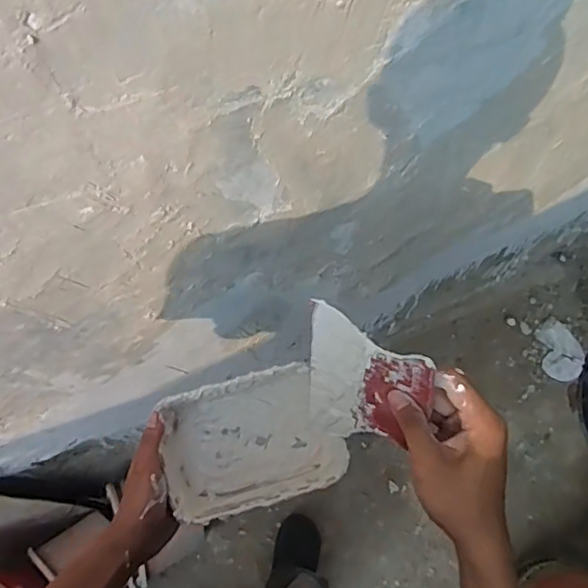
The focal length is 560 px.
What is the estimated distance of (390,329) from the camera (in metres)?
1.561

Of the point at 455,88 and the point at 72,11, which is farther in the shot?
the point at 455,88

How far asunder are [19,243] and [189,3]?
26.3 centimetres

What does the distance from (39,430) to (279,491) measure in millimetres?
572

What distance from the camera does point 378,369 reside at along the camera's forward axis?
1.406ft

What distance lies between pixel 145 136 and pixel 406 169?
37.9cm

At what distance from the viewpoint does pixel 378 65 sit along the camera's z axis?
505 mm

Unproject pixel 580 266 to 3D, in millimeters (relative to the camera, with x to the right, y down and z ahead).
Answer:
(869, -84, 1713)

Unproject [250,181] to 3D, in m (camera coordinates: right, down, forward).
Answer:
(-0.044, -0.115, 0.576)

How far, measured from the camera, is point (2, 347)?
64.9 cm

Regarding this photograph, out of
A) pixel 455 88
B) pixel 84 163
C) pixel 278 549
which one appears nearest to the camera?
pixel 84 163

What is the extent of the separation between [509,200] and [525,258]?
584mm

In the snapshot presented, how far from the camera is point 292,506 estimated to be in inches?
59.67

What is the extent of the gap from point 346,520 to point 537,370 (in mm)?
692

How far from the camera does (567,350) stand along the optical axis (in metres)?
1.639

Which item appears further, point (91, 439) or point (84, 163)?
point (91, 439)

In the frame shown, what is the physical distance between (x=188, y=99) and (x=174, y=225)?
176mm

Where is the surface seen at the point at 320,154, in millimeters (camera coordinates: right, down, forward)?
(27, -147, 594)

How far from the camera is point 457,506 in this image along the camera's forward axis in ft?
1.249

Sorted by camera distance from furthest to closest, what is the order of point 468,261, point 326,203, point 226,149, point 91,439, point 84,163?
point 468,261
point 91,439
point 326,203
point 226,149
point 84,163

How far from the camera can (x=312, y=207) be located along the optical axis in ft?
2.272

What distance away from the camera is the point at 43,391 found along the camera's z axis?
81.6 centimetres

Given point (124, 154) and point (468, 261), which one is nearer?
point (124, 154)
